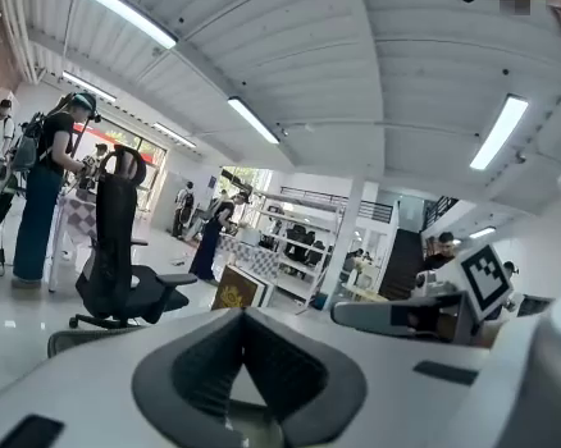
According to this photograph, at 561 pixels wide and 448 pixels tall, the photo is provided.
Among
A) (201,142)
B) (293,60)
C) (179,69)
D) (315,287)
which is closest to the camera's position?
(293,60)

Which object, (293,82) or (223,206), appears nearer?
(293,82)

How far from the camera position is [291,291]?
3436 millimetres

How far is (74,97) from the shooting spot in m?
0.721

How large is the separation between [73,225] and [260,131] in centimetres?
273.9

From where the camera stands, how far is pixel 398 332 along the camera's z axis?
0.166 meters

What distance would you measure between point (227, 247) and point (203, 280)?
25.99 inches

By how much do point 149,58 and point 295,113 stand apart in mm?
2358

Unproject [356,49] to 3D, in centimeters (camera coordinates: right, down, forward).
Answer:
(80.9, -163.3, 144.3)

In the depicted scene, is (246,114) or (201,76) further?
(246,114)

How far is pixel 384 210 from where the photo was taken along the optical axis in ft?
26.353

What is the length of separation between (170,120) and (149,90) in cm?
78.7

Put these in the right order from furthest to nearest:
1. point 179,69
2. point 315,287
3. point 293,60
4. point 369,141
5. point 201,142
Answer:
1. point 201,142
2. point 315,287
3. point 369,141
4. point 179,69
5. point 293,60

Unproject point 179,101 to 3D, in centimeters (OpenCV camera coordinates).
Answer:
(-180.7, -232.5, 290.6)

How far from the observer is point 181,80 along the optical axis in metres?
2.286

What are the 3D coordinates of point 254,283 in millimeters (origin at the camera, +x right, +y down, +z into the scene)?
(-72, 172, 540)

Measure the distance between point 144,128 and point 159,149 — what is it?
68.1 centimetres

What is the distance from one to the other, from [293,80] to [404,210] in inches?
299.90

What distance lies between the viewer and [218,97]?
2.683 metres

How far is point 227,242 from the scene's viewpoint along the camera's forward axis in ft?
8.631

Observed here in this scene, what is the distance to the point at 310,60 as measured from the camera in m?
1.721

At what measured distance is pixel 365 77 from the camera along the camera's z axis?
1.751 m
